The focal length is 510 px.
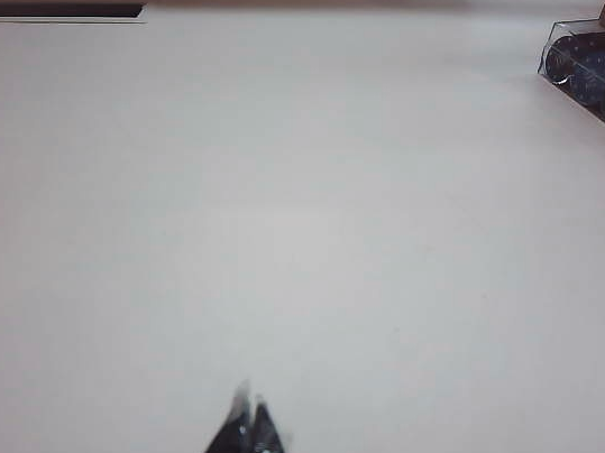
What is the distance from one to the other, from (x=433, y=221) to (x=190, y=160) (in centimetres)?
16.9

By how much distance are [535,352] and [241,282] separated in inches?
5.70

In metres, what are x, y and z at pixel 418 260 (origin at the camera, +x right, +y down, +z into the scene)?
(0.064, 0.019, 0.282)

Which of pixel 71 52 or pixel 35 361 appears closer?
pixel 35 361

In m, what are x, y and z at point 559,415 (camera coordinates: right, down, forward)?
(0.106, 0.078, 0.214)

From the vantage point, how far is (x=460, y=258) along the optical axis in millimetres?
284

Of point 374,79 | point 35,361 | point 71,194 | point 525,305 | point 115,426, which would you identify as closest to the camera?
point 115,426

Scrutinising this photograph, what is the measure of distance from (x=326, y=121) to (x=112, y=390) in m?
0.255

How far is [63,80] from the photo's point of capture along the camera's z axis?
0.447 m

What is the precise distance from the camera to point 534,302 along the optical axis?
260 millimetres

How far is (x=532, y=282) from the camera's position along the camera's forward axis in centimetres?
27.1

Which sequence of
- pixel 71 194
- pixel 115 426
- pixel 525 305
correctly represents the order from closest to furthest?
pixel 115 426 → pixel 525 305 → pixel 71 194

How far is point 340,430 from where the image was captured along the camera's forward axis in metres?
0.207

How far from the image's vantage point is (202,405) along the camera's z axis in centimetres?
21.4

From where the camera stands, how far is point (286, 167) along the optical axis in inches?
13.73

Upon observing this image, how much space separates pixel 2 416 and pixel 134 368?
5.3 centimetres

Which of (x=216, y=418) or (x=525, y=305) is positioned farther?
(x=525, y=305)

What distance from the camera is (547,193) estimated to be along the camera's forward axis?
0.331 meters

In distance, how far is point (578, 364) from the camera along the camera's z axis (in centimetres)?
23.3

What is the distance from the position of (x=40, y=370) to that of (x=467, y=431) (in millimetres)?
182

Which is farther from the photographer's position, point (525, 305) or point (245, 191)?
point (245, 191)

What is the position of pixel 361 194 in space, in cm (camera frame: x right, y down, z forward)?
(3.8, -2.1, 32.7)

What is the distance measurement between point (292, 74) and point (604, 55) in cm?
25.3
